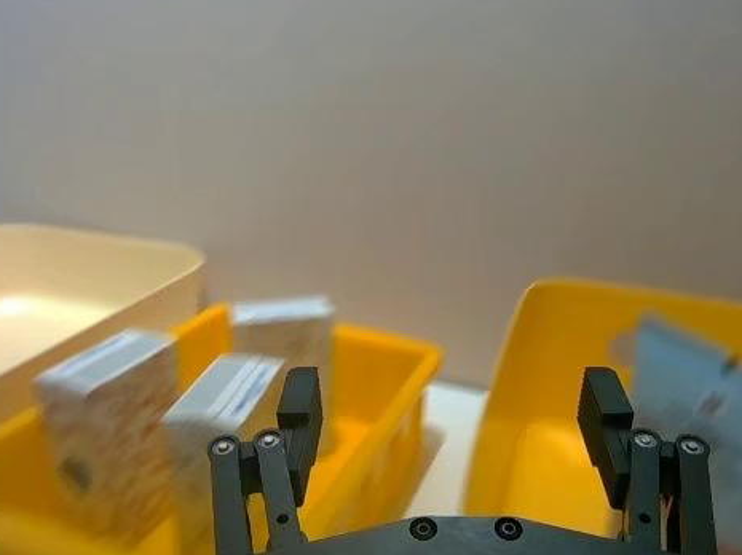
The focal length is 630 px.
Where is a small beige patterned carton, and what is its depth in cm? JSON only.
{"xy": [104, 399], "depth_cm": 29.2}
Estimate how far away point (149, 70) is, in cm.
53.2
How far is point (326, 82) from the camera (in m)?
0.49
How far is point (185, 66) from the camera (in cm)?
52.0
